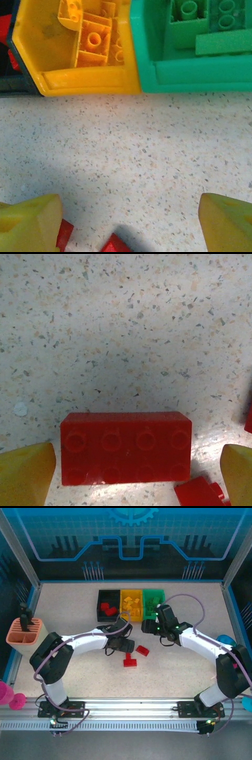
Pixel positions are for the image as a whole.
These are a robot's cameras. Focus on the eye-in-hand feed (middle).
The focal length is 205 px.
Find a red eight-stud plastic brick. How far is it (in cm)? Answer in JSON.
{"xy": [125, 447], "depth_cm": 9.8}
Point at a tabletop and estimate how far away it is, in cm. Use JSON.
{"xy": [124, 317], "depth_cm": 11.2}
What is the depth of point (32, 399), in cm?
11.1
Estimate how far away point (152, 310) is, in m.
0.113
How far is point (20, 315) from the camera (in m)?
0.107
